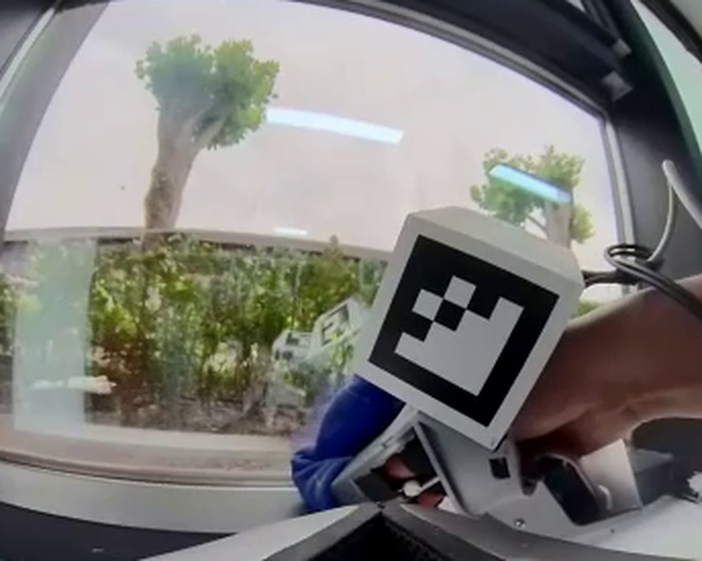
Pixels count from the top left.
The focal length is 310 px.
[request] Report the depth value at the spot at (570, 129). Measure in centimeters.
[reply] The depth is 43.7 centimeters.
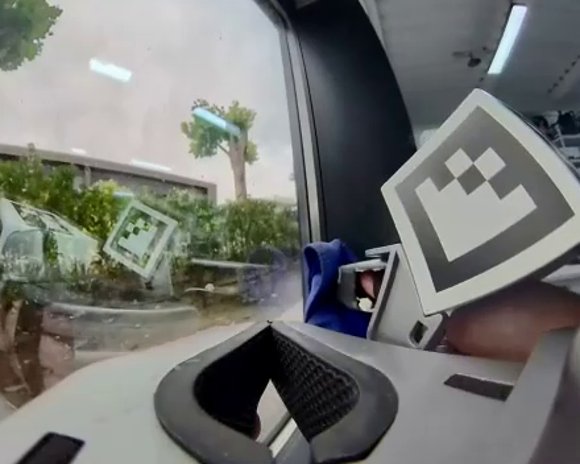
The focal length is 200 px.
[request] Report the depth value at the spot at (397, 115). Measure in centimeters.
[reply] The depth is 21.3 centimeters.
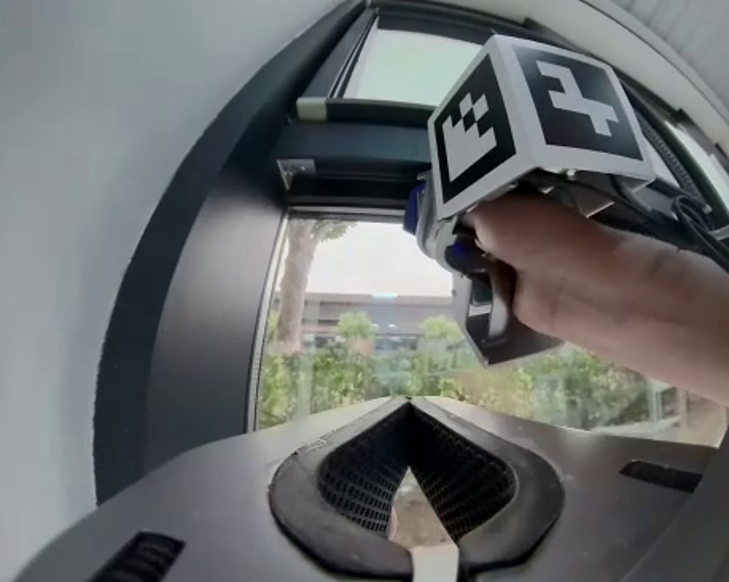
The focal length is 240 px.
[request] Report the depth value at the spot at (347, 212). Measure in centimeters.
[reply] The depth is 28.3 centimeters.
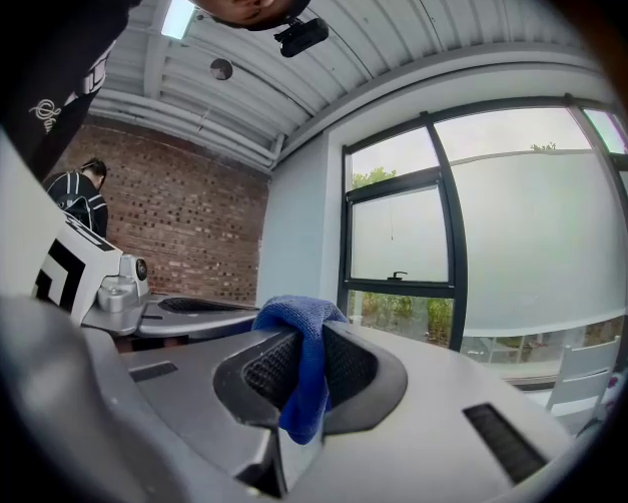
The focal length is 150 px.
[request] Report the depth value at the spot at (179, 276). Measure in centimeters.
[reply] The depth is 126.8 centimeters.
